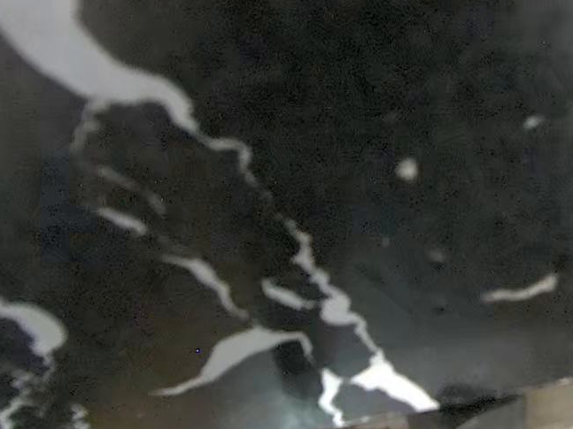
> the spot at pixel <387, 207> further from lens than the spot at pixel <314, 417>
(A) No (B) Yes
(A)
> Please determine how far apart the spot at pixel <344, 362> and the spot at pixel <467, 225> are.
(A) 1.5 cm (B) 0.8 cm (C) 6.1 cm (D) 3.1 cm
(D)
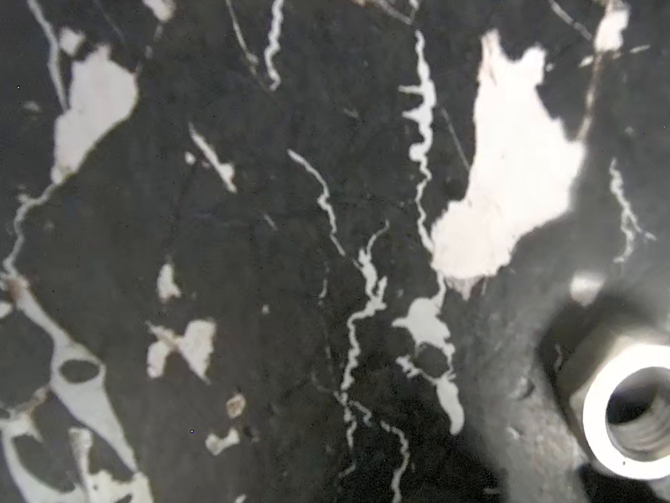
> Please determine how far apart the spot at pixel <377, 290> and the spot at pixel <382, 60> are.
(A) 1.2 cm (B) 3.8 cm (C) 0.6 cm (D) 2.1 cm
(B)
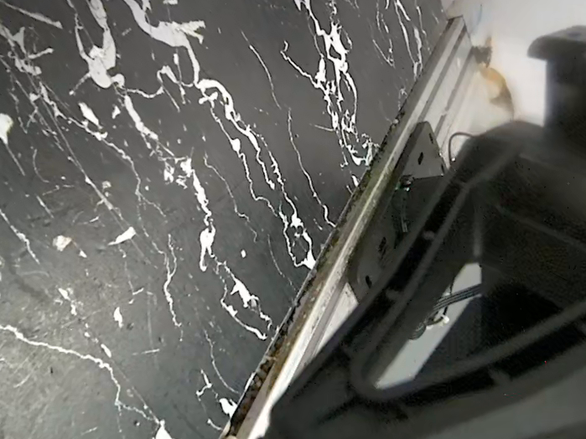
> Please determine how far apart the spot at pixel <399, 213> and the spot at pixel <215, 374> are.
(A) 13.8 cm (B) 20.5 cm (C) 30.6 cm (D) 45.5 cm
(B)
